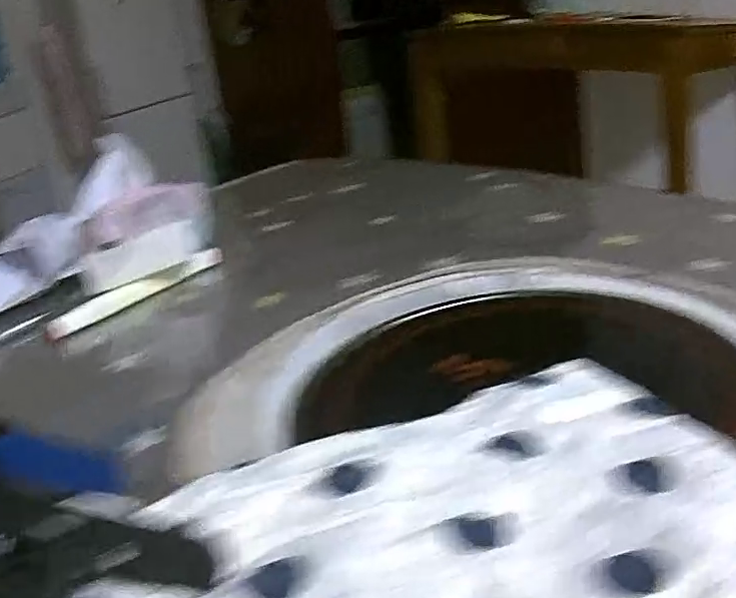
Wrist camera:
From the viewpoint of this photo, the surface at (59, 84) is 3.350 m away.
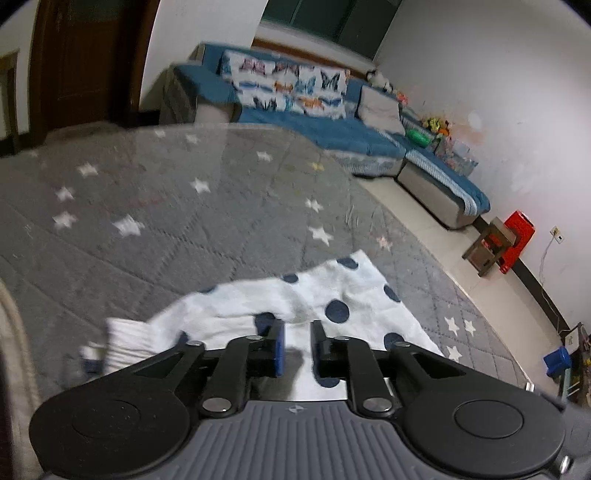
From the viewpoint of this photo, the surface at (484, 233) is 1.742 m away.
